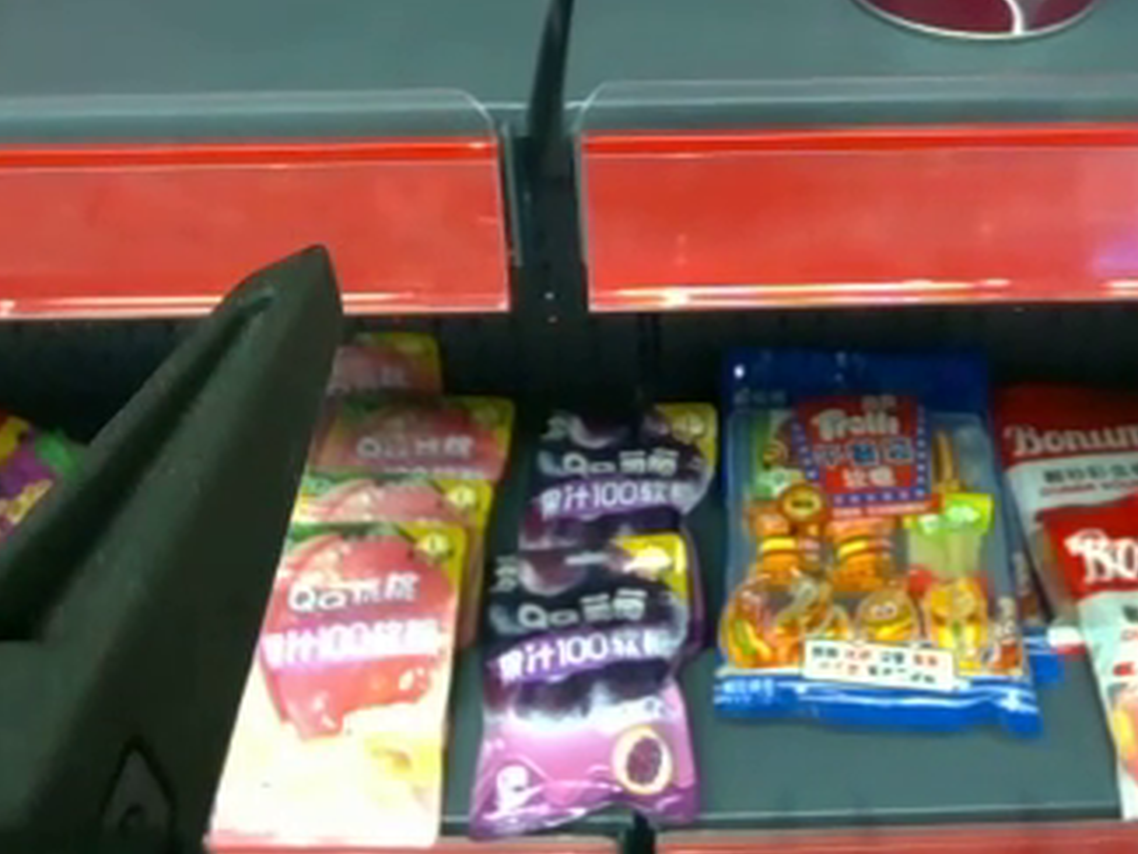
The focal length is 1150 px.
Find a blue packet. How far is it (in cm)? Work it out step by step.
Location: (866, 628)
Opposite edges: (731, 535), (1011, 544)
Size in pixels = √((1011 − 731)² + (544 − 535)²) = 280 px
True size ≈ 15.6 cm
Depth = focal length × true size / size in pixels = 1150 × 15.6 / 280 = 64.1 cm
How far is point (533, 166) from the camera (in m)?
0.27
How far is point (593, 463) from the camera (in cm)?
69.0
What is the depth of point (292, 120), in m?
0.26
